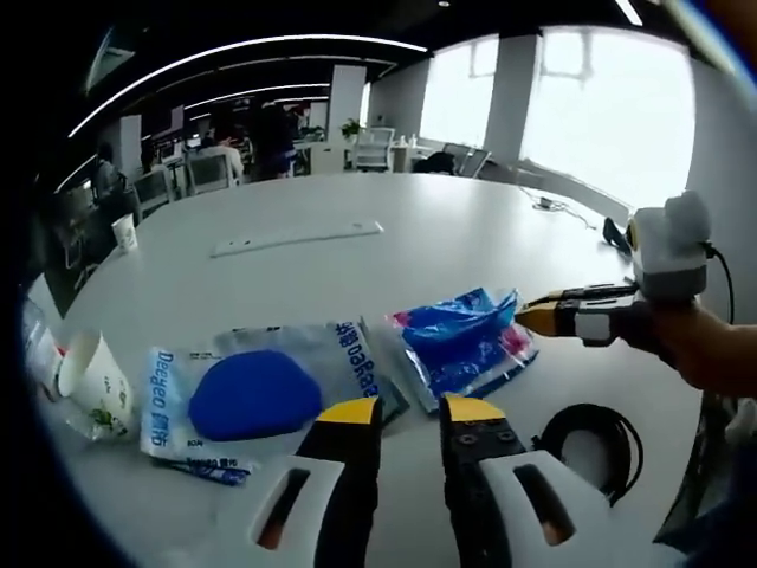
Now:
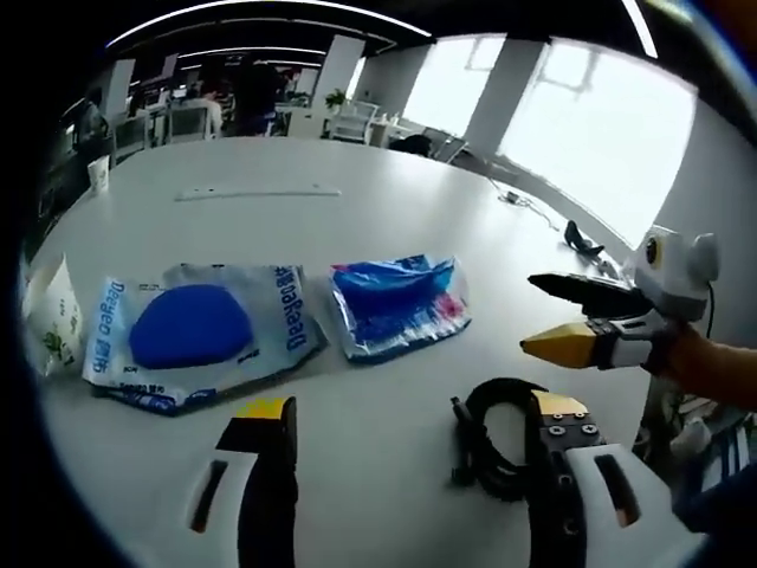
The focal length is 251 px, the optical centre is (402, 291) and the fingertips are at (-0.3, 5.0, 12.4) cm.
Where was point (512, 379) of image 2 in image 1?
[584, 405]
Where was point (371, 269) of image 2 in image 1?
[436, 315]
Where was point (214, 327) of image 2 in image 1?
[280, 394]
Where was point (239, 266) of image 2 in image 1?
[296, 327]
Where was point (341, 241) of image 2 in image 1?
[394, 284]
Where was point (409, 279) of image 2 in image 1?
[476, 322]
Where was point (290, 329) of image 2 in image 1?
[364, 392]
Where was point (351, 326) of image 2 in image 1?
[427, 381]
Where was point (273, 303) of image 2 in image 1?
[341, 365]
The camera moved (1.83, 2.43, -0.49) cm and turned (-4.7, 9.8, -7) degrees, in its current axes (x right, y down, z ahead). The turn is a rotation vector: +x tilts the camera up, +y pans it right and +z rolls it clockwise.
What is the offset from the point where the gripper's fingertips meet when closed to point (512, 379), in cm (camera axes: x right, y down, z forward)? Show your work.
Match in image 1: (584, 405)
Lens distortion: too large to triangulate
Depth by eye ≈ 20.6 cm
Right of the camera ≈ 10.2 cm
Down from the camera ≈ 8.1 cm
From the fingertips = (right, down, depth) - fingertips = (10.2, 8.1, 20.6) - (-0.3, 5.0, 12.4) = (10.5, 3.1, 8.2) cm
If I closed now, would that point be between the fingertips? no
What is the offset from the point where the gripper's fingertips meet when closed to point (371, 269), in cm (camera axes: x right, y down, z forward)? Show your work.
Match in image 1: (436, 315)
Lens distortion: small
Without the rotation = (436, 315) rotated by (4.7, -9.8, 7) degrees = (391, 296)
Shift in y = 296 - 269 = 27 px
Pixels from centre = 296 - 291 = 5 px
Depth = (focal length * move down - pixels from centre * move ahead) / shift = (251 * 2.43 - 5 * (-0.49)) / 27 = (609.93 - (-2.45)) / 27 = 612.38 / 27 = 22.7 cm
Right of the camera = (x - centre x) * depth / focal length = (371 - 402) * 22.7 / 251 = -2.8 cm
Down from the camera = (y - centre y) * depth / focal length = (269 - 291) * 22.7 / 251 = -2.0 cm
From the fingertips = (right, down, depth) - fingertips = (-2.8, -2.0, 22.7) - (-0.3, 5.0, 12.4) = (-2.5, -7.0, 10.3) cm
If I closed now, would that point be between the fingertips? no
